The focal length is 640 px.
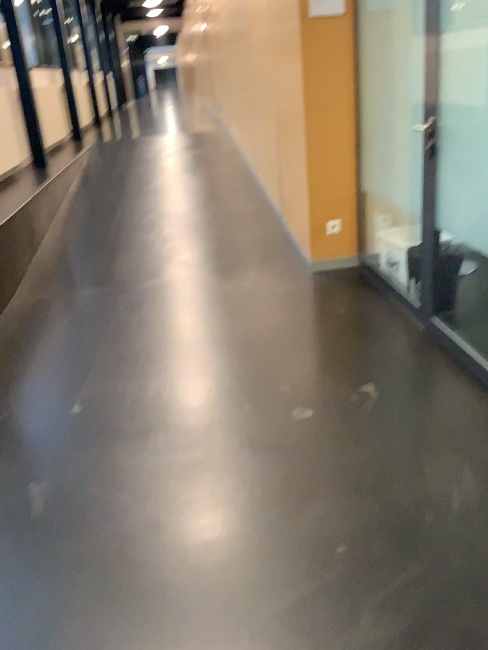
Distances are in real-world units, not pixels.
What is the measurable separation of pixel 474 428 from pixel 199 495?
1.07m

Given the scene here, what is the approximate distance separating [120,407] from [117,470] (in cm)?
51

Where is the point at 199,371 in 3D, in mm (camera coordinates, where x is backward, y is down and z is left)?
(-3136, 225, 218)

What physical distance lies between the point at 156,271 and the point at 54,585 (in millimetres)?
3112

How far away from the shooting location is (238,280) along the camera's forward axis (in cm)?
440

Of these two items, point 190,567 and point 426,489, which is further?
point 426,489

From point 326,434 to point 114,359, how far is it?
134 cm

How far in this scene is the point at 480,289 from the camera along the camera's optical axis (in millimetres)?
3536

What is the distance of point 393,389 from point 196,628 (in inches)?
57.9

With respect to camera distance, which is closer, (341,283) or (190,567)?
(190,567)

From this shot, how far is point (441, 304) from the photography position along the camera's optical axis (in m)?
3.48

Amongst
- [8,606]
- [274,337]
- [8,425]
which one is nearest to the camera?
[8,606]

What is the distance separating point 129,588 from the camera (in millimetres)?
1805

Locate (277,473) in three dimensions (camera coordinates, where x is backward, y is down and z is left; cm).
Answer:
(-227, 53, -12)

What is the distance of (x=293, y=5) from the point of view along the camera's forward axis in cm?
380

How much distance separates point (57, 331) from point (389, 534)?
8.20 ft

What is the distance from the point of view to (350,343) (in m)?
3.29

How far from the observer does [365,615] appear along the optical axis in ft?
5.38

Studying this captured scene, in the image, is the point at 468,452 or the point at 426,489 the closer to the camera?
the point at 426,489

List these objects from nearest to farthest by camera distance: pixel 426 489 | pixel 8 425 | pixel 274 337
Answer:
1. pixel 426 489
2. pixel 8 425
3. pixel 274 337

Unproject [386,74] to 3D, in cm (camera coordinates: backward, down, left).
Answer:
(-390, -153, -87)

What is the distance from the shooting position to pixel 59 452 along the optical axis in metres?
2.53

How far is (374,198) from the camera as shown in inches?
167
